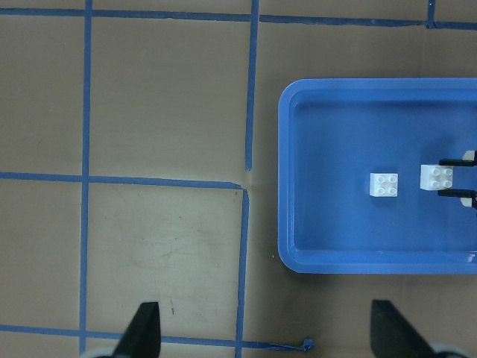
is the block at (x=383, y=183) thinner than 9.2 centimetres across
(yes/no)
Yes
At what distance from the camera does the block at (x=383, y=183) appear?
Approx. 47.7 centimetres
